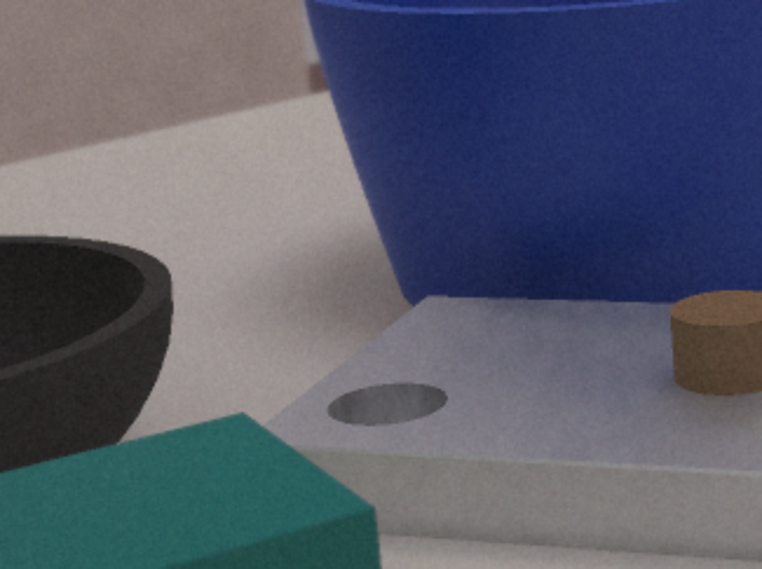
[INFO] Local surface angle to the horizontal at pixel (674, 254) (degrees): 76°
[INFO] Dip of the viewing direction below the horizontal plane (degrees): 16°
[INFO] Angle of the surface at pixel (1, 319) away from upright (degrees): 27°
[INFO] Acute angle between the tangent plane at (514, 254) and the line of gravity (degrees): 14°
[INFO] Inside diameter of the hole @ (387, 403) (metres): 0.02m
